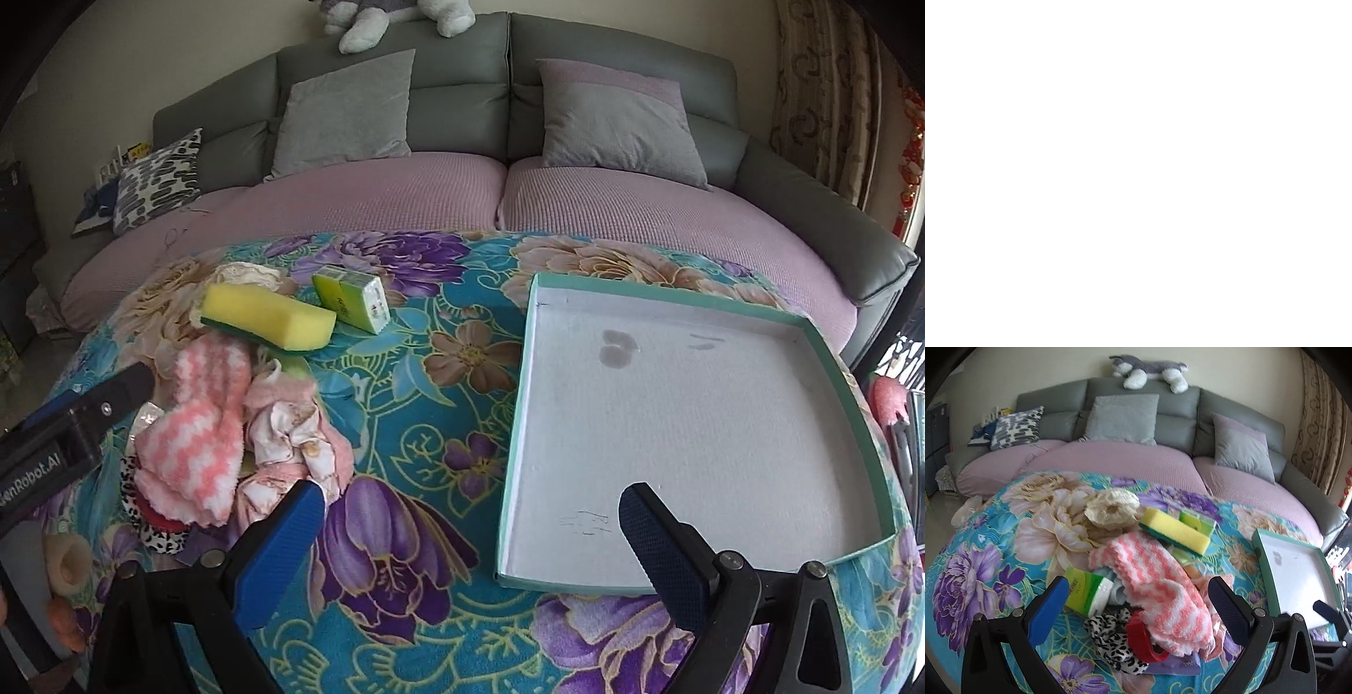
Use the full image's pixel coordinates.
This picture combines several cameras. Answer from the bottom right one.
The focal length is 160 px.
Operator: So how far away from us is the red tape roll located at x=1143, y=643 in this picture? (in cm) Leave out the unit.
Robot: 11.5
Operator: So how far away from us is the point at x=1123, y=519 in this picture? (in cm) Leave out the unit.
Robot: 26.6
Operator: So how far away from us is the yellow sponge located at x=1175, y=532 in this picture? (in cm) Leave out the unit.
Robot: 20.6
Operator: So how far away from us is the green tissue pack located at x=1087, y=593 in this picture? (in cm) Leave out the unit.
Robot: 15.5
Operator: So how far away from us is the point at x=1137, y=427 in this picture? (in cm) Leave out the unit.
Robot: 73.3
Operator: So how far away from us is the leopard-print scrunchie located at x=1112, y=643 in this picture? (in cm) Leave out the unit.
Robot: 12.3
